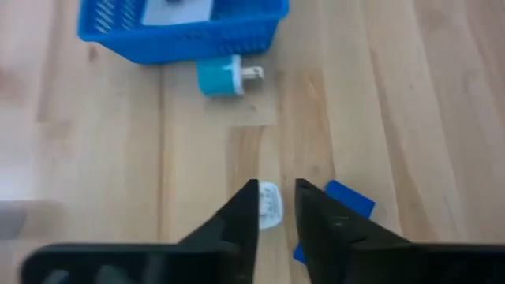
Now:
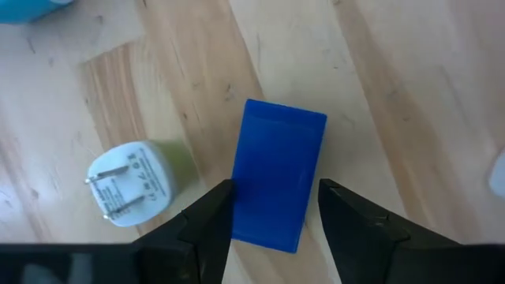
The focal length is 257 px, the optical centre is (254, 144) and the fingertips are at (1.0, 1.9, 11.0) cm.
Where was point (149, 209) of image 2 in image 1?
[267, 222]
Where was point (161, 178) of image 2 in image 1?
[279, 206]
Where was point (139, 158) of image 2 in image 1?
[271, 192]
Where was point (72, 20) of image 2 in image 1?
[236, 104]
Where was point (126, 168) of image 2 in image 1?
[262, 195]
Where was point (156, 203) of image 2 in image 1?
[272, 220]
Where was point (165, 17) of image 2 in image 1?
[290, 119]
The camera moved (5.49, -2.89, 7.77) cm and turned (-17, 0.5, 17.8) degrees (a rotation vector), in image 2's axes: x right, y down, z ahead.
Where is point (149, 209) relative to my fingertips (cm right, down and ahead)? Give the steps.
Same point in image 1: (267, 222)
Lens distortion: small
Without the rotation = (267, 222) rotated by (17, -0.5, -17.8) degrees = (275, 138)
Disparity in x = 275 - 149 = 126 px
Pixels from centre = 275 - 254 = 21 px
Depth = (focal length * move right - pixels from centre * move ahead) / disparity = (257 * 5.49 - 21 * 7.77) / 126 = (1410.93 - 163.17) / 126 = 1247.76 / 126 = 9.9 cm
Right of the camera = (x - centre x) * depth / focal length = (149 - 254) * 9.9 / 257 = -4.0 cm
Down from the camera = (y - centre y) * depth / focal length = (209 - 144) * 9.9 / 257 = 2.5 cm
Offset = (right, down, depth) - fingertips = (-4.0, 2.5, 9.9) - (1.0, 1.9, 11.0) = (-5.0, 0.6, -1.1) cm
Is that point where the fingertips would close? no
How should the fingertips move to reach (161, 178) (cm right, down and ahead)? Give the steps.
Same point in image 1: (279, 206)
Lens distortion: small
Without the rotation = (279, 206) rotated by (17, -0.5, -17.8) degrees = (282, 120)
Disparity in x = 282 - 161 = 121 px
Pixels from centre = 282 - 254 = 28 px
Depth = (focal length * move right - pixels from centre * move ahead) / disparity = (257 * 5.49 - 28 * 7.77) / 121 = (1410.93 - 217.56) / 121 = 1193.37 / 121 = 9.9 cm
Right of the camera = (x - centre x) * depth / focal length = (161 - 254) * 9.9 / 257 = -3.6 cm
Down from the camera = (y - centre y) * depth / focal length = (178 - 144) * 9.9 / 257 = 1.3 cm
Offset = (right, down, depth) - fingertips = (-3.6, 1.3, 9.9) - (1.0, 1.9, 11.0) = (-4.6, -0.6, -1.1) cm
Is that point where the fingertips would close? maybe
